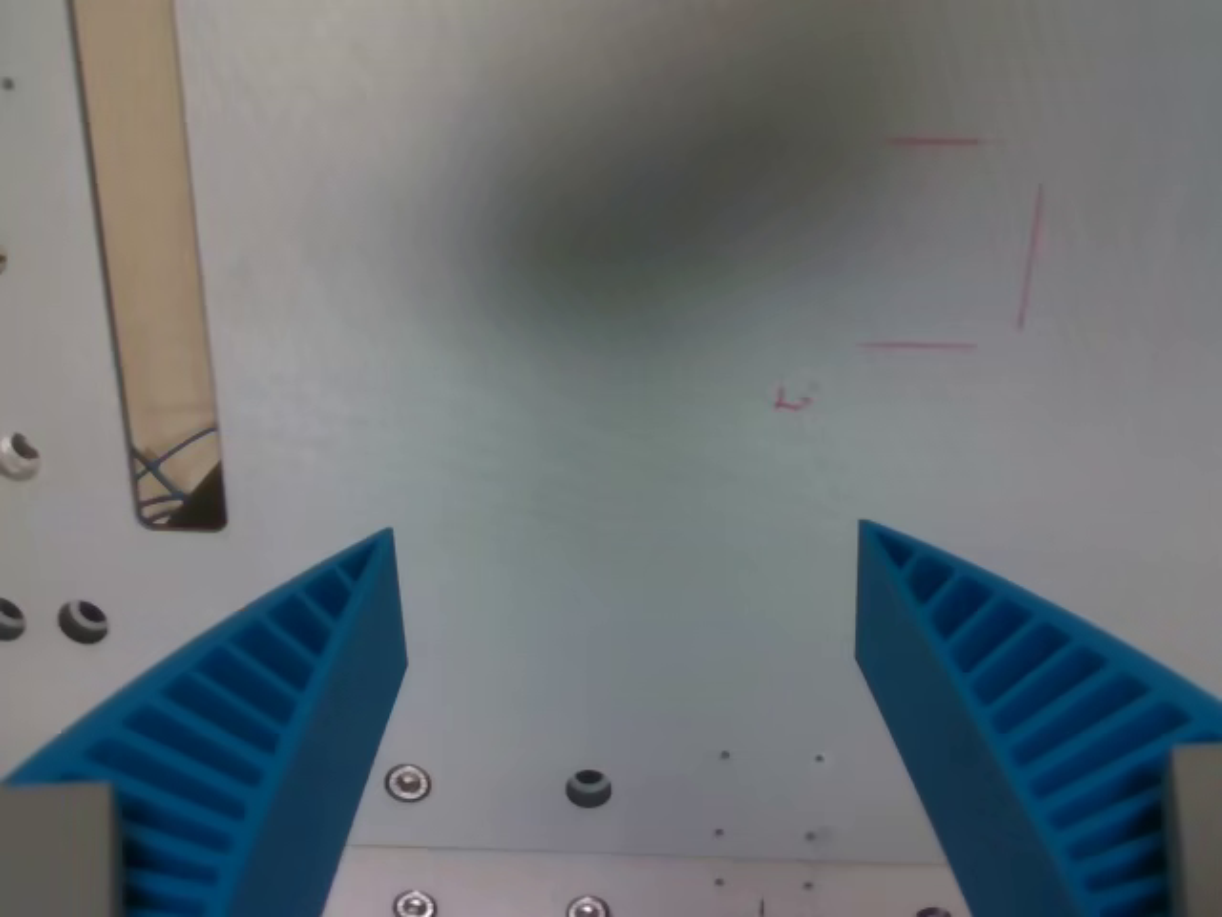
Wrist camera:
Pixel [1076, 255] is 0cm above the table.
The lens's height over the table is 38cm.
